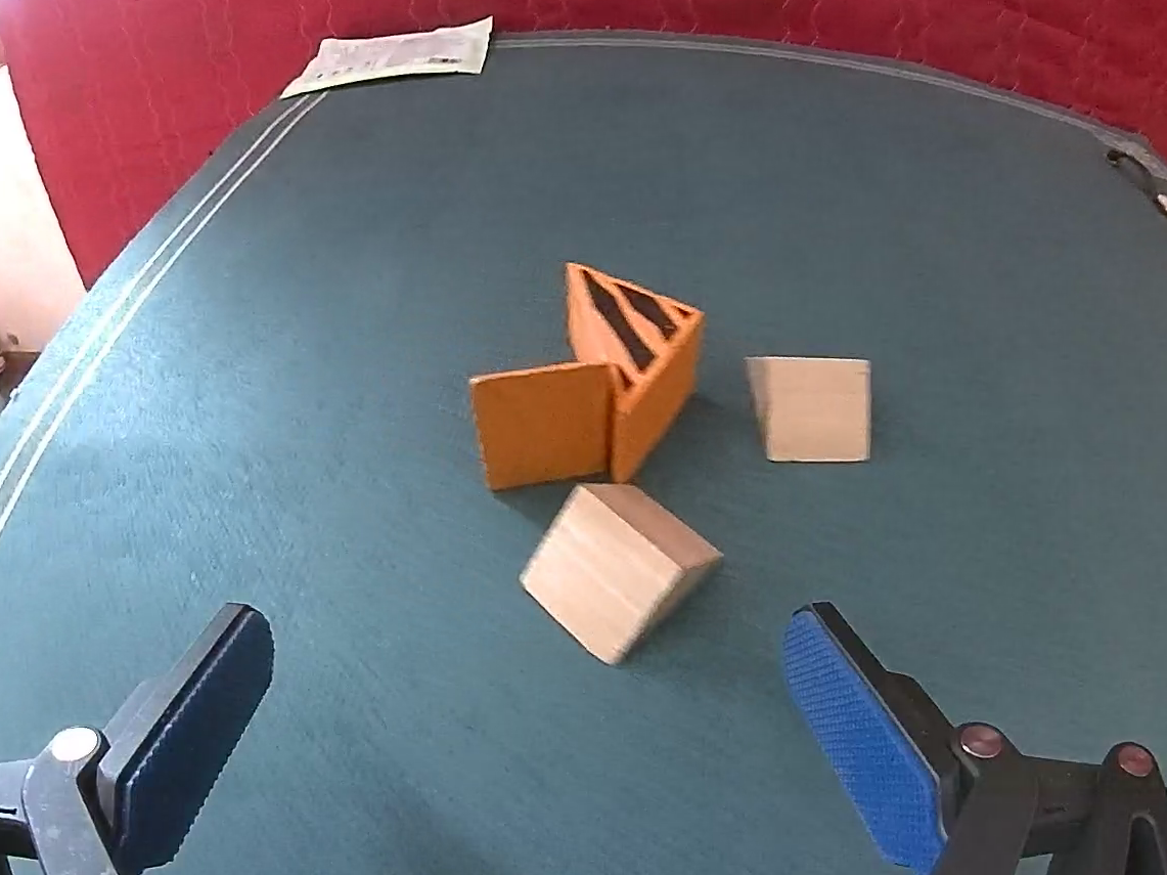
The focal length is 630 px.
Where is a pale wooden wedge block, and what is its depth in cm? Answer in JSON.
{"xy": [617, 572], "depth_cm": 12.7}
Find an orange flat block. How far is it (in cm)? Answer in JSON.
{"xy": [545, 424], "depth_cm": 14.1}
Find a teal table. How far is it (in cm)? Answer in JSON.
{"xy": [376, 833], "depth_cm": 10.6}
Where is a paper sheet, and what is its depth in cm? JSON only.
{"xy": [397, 55], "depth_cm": 38.3}
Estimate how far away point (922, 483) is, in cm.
15.0
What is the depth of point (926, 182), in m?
0.256
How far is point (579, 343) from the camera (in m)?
0.170
